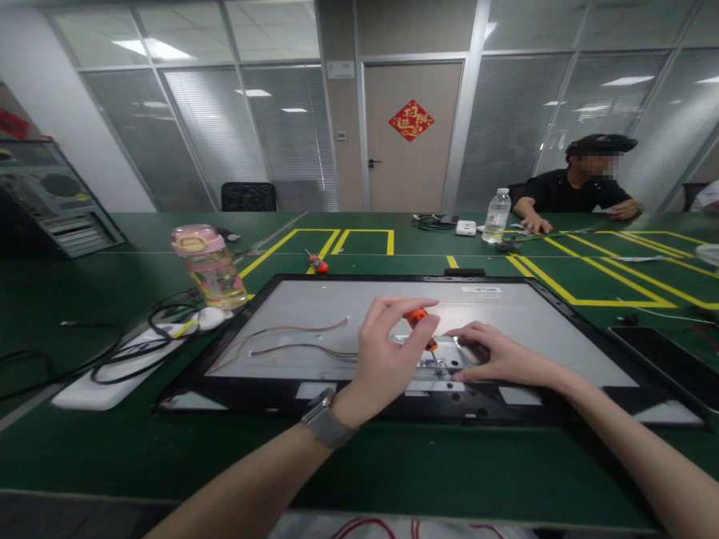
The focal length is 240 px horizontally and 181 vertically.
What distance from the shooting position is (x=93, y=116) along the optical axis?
8.231 feet

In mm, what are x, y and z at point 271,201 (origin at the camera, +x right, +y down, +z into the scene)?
(-639, -668, 1792)

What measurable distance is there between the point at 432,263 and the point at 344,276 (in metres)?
0.25

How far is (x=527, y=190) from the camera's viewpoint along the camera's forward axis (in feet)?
4.29

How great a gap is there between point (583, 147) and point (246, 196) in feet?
7.40

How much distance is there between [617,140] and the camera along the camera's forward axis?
0.99 metres

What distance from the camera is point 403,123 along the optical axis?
2.47 meters

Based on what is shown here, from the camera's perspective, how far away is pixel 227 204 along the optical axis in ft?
6.64

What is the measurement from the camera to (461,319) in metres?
0.44

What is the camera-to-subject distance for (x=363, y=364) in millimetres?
244

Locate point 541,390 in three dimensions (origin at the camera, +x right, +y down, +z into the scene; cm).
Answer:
(22.2, 19.4, 29.9)

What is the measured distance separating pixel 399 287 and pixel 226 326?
1.130 feet

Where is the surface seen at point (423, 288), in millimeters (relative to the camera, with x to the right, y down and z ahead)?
(146, 53, 545)

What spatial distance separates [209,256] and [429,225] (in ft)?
2.61

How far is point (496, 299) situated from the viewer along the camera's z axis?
1.608 feet

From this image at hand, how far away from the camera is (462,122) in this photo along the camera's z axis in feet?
7.81

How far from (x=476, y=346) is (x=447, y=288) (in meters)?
0.19
